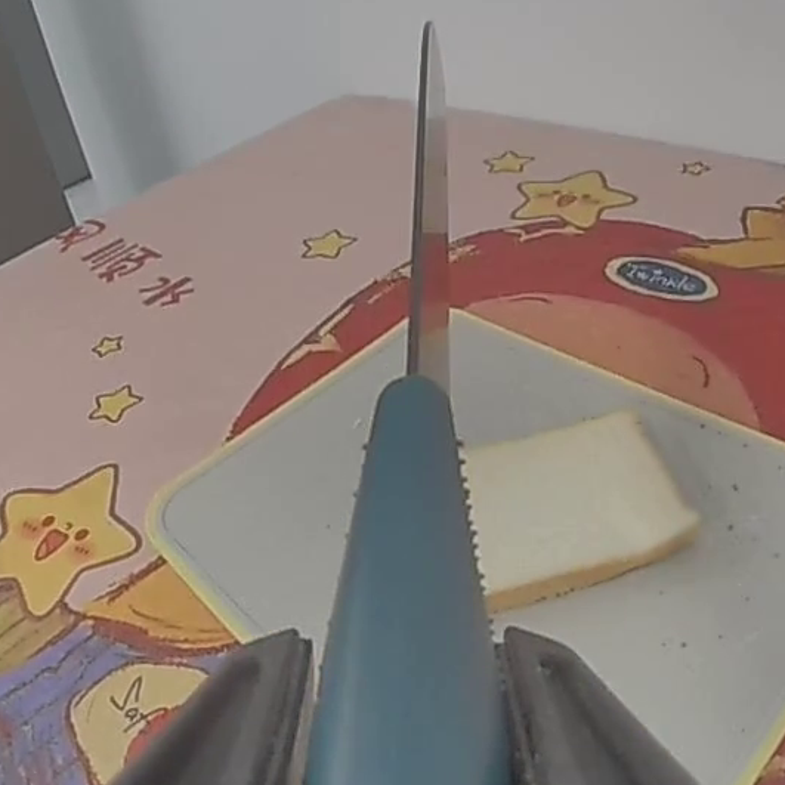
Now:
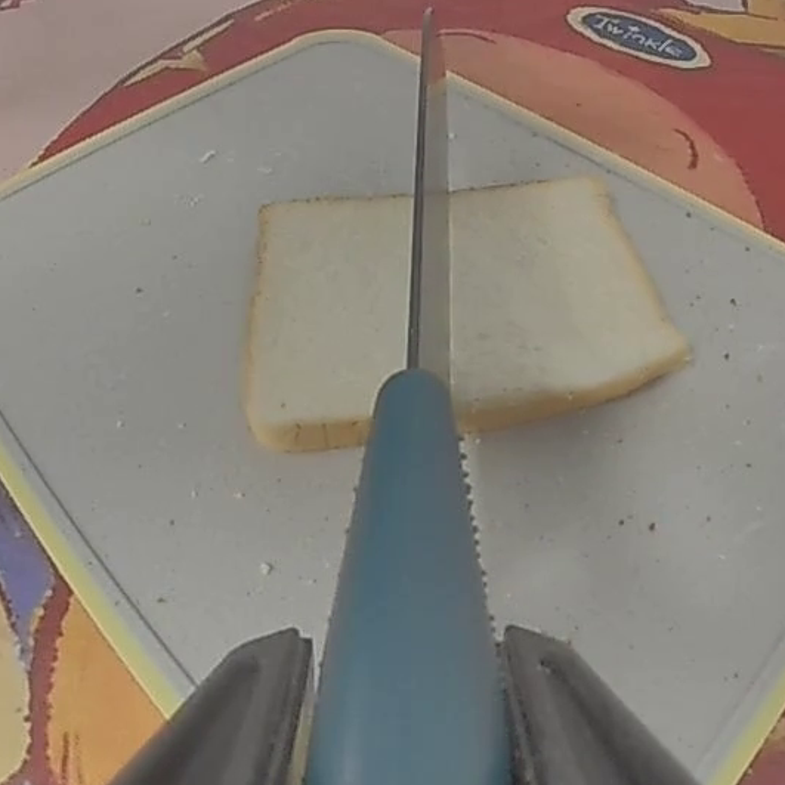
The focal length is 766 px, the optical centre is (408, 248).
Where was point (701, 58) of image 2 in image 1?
[711, 289]
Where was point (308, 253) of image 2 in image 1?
hidden
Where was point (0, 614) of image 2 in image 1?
hidden
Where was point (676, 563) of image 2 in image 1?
[698, 667]
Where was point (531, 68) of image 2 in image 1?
[579, 322]
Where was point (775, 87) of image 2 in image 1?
[769, 304]
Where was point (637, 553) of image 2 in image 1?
[673, 663]
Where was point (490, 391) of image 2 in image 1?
[568, 571]
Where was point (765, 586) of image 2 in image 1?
[758, 675]
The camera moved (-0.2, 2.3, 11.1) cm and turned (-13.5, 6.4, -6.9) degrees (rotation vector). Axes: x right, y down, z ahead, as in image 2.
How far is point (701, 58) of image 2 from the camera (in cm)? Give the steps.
In image 1: (711, 289)
Lens distortion: too large to triangulate
Estimated depth ~ 31.2 cm
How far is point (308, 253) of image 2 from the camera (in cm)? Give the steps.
In image 1: hidden, so can't triangulate
Estimated depth ~ 20.3 cm
